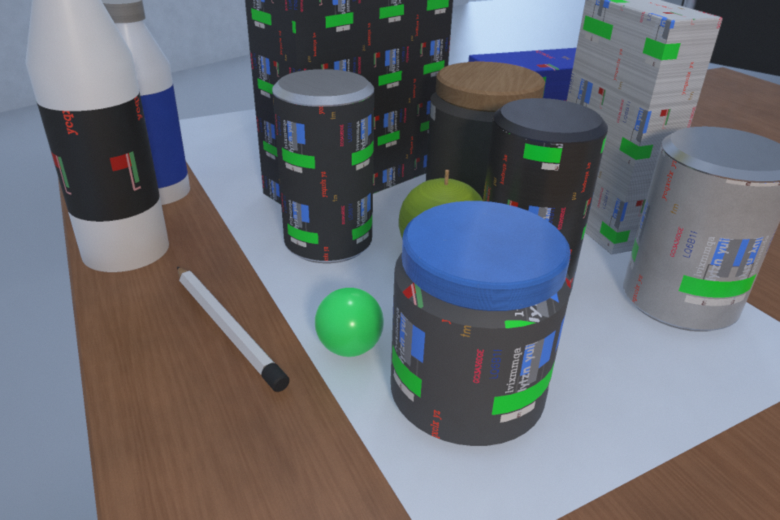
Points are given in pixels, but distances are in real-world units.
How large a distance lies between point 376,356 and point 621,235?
0.702 ft

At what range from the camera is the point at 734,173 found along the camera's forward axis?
335 mm

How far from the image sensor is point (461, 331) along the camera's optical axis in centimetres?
26.8

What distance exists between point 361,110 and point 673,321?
23.5 cm

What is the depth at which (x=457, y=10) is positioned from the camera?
5.165 metres

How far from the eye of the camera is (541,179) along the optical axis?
352 millimetres

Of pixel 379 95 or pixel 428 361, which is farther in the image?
pixel 379 95

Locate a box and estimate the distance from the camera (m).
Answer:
(636,98), 0.415 m

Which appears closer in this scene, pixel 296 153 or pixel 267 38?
pixel 296 153

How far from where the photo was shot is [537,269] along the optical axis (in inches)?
10.51

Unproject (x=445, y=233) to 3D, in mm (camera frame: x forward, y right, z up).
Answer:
(291, 26, 12)

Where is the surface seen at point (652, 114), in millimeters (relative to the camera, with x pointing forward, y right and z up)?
(409, 172, 96)

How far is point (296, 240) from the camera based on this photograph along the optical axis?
1.442ft

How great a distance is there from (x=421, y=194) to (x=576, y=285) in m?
0.125

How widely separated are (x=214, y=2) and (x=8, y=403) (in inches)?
110.91

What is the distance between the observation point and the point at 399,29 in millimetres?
483

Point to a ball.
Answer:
(348, 322)

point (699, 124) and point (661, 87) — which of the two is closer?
point (661, 87)

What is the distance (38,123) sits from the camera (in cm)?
282.9
